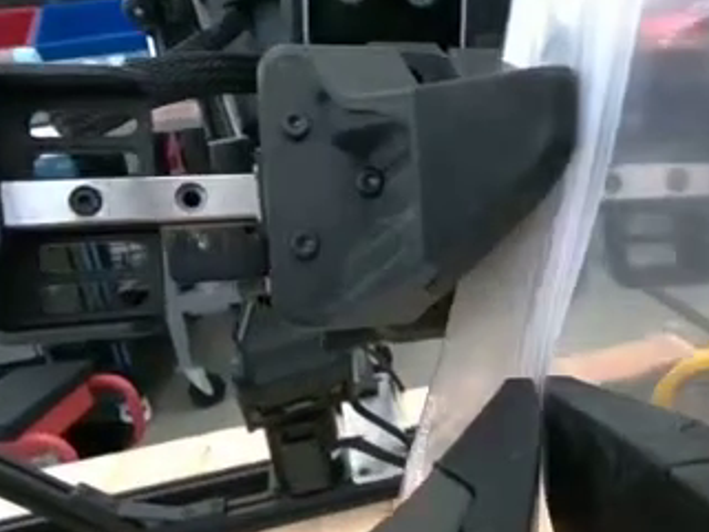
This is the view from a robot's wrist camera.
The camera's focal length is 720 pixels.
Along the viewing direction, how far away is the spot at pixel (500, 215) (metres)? 0.110 metres
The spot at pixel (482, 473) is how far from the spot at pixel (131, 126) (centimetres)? 12.9 centimetres
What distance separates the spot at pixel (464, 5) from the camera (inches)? 7.7 inches
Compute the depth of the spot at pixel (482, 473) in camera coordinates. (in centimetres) 7.0 centimetres
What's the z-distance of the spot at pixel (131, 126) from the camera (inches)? 6.7 inches
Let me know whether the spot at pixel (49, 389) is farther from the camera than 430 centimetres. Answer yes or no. no
